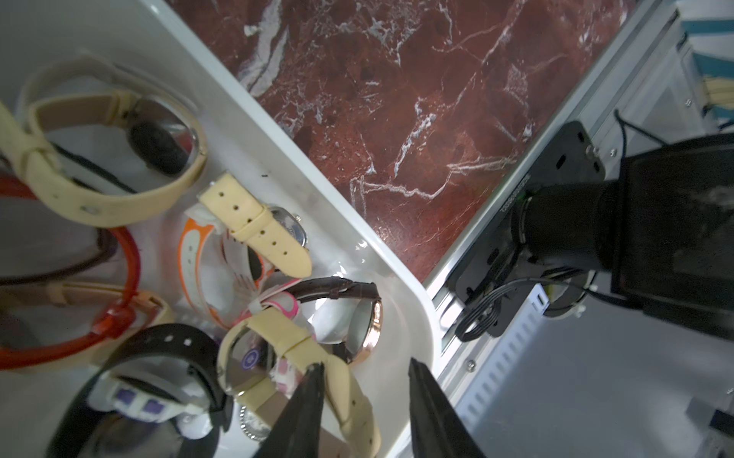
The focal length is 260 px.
sideways move needed to align with the cream-strapped watch at x=291, y=345?
A: 3.1 centimetres right
B: 3.1 centimetres left
Answer:
B
Please tell me the depth of the cream-strapped watch at x=291, y=345 as seen from the camera.
A: 6.2 centimetres
B: 17.8 centimetres
C: 10.5 centimetres
Answer:
C
